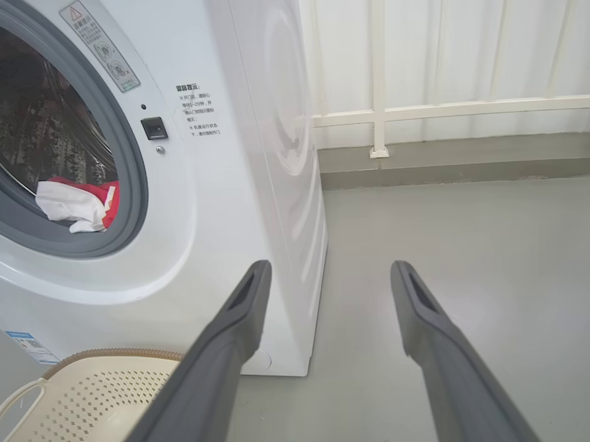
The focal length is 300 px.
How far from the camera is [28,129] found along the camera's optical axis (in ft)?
2.05

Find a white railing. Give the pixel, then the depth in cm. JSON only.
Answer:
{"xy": [481, 104], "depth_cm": 105.0}

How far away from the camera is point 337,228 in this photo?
37.30 inches

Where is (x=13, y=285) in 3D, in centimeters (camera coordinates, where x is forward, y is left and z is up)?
(48.9, 44.3, -10.2)

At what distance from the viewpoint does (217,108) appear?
0.28 meters

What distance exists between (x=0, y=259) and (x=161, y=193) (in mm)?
335

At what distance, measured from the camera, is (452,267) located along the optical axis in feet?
2.33

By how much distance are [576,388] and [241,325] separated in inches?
24.76

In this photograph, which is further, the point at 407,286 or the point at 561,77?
the point at 561,77

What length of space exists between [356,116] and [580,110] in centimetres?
87.1

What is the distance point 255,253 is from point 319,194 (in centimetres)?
39.6

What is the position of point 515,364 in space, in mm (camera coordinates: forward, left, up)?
(476, -388, -252)

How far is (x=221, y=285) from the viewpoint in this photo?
16.00 inches

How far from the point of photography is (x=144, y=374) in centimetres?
50.4

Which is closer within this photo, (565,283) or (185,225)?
(185,225)

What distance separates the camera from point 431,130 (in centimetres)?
126.0

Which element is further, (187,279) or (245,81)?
(187,279)

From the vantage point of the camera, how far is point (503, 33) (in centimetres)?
95.7
